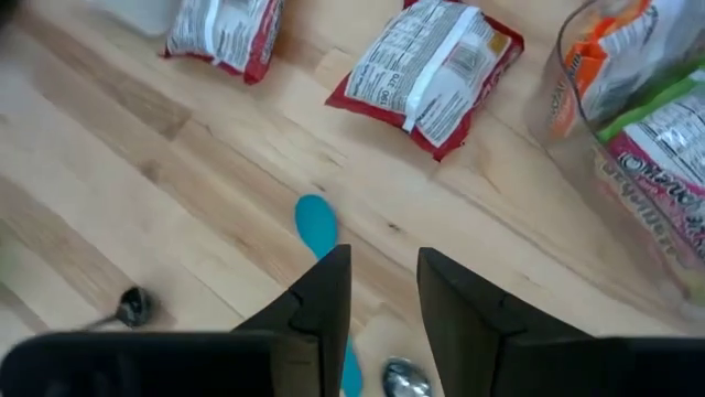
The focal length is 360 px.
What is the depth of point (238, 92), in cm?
35.8
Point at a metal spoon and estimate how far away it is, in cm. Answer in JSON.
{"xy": [404, 381], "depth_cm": 29.3}
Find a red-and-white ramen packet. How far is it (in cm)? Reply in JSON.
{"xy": [420, 83], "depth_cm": 26.7}
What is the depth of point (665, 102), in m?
0.219
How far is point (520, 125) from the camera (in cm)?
31.2
